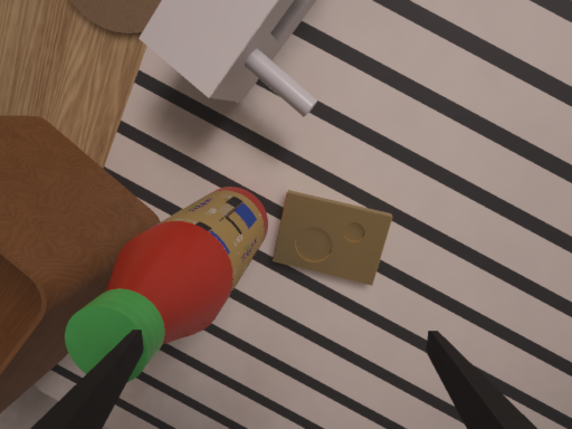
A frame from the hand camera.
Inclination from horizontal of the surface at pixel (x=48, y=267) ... 90°
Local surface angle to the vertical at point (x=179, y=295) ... 24°
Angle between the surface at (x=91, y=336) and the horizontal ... 0°
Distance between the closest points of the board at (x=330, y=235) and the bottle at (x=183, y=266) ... 0.3 inches
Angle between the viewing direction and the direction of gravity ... 17°
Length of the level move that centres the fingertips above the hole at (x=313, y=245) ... 0.8 inches
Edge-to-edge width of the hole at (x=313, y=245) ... 1.0 inches
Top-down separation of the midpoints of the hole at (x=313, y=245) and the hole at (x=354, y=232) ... 1.2 inches
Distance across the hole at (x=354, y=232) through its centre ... 0.6 inches
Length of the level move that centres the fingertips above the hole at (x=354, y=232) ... 1.1 inches
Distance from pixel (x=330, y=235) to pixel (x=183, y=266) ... 5.0 inches
